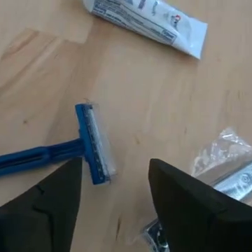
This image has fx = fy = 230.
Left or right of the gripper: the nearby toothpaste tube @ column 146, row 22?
right
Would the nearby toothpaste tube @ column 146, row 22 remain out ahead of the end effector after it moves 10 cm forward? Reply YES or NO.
NO
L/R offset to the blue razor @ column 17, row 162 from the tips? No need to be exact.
5 cm left
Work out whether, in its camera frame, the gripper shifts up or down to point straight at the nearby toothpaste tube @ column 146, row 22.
up
